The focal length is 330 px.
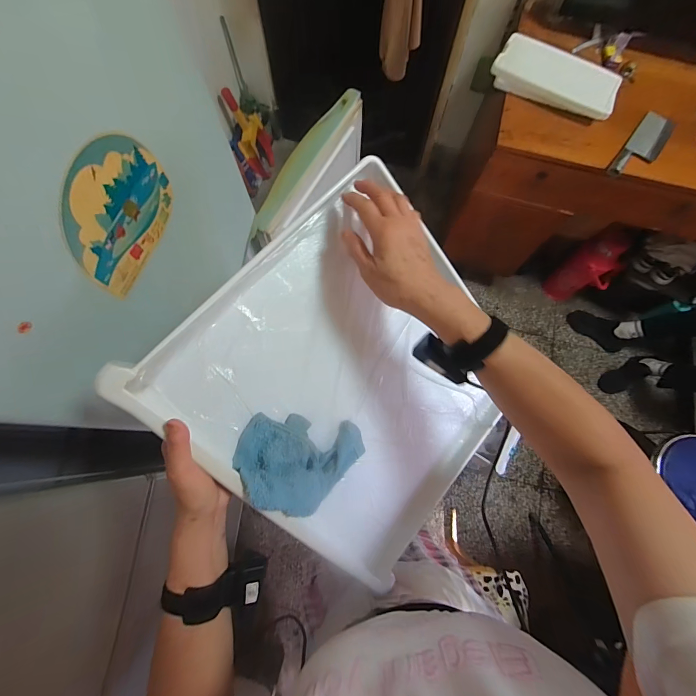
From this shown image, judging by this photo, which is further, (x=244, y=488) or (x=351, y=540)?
(x=351, y=540)

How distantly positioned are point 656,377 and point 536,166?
109.6 cm

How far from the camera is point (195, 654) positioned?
34.6cm

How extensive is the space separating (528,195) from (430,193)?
0.732 metres

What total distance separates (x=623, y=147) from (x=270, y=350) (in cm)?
119.5

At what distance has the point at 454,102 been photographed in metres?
1.445

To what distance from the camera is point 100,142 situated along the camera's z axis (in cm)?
36.0

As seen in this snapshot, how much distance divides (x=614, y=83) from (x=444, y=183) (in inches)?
31.84

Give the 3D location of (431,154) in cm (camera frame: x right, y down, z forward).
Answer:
(41.8, -96.4, 166.0)

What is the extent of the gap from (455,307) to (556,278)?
4.767 feet

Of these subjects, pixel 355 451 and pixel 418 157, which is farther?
pixel 418 157

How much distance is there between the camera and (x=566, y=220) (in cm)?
114.0

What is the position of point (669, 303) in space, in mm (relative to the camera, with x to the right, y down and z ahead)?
(1377, -191, 1427)

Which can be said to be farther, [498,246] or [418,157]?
[418,157]

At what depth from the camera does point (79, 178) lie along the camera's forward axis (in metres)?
0.347

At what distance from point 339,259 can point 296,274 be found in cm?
5.9

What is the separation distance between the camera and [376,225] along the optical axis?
34.9 centimetres

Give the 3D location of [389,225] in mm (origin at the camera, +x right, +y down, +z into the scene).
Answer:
(43, -127, 347)

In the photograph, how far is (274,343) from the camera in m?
0.413

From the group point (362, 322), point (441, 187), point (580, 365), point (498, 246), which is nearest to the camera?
point (362, 322)

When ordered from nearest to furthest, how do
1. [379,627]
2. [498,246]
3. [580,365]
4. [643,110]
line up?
[379,627]
[643,110]
[498,246]
[580,365]

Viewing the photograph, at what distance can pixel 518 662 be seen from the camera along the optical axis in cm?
25.9

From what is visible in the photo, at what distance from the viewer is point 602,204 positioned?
1033mm
